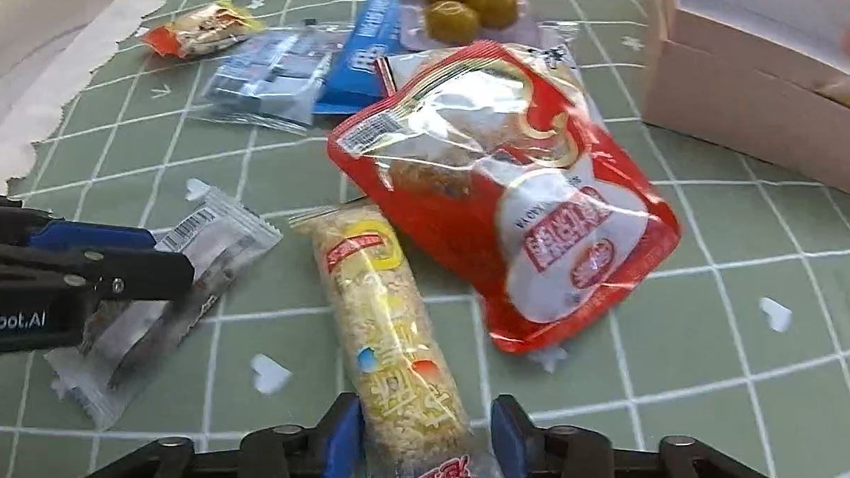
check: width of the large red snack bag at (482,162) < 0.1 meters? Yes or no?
Yes.
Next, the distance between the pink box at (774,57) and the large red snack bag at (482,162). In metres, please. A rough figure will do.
In the real scene, the pink box at (774,57) and the large red snack bag at (482,162) are separated by 0.15 meters, point to point.
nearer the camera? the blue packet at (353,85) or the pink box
For the blue packet at (353,85) versus the pink box, closer to the camera is the pink box.
